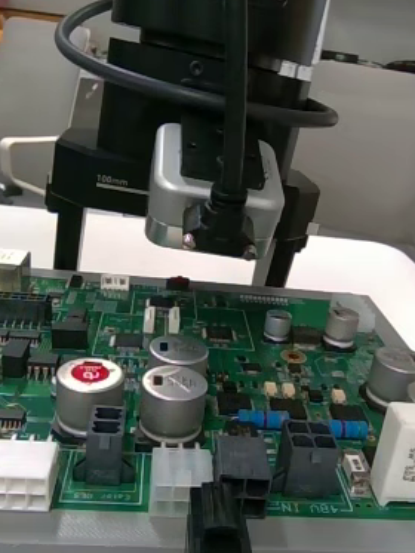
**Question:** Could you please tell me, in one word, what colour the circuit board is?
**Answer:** Green

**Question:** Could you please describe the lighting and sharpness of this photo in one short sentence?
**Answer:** The scene is brightly lit, but the image is a little soft and grainy.

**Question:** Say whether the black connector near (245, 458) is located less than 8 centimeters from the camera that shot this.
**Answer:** no

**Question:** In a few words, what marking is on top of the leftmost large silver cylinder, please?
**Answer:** Round red sticker with white marking

